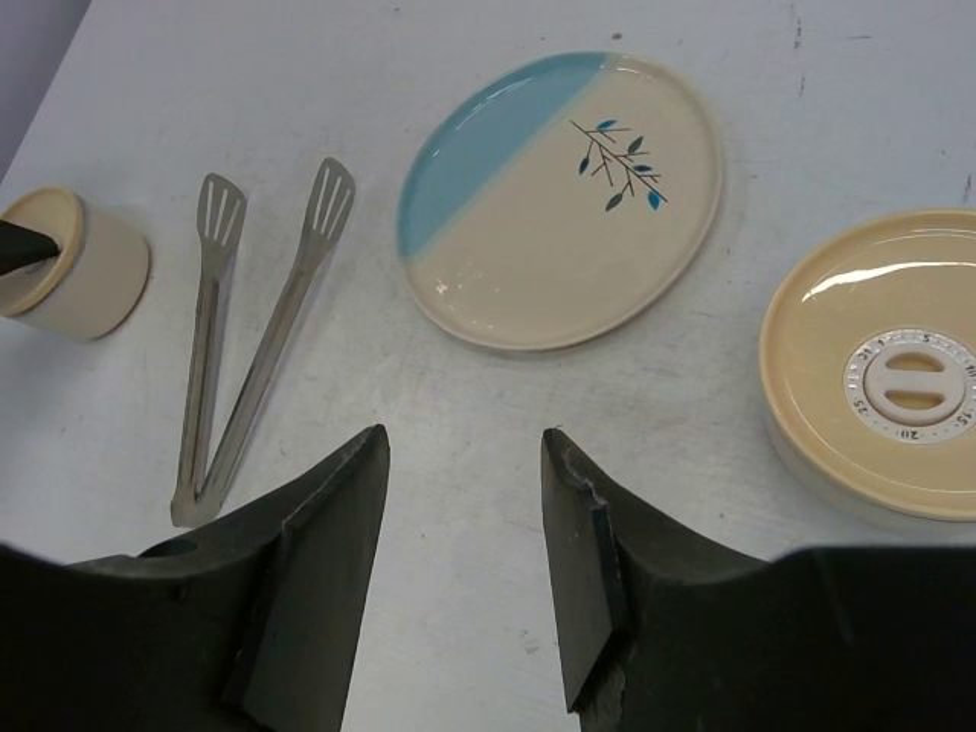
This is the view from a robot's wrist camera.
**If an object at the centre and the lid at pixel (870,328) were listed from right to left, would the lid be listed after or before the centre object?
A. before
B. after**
A.

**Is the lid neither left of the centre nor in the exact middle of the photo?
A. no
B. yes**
B.

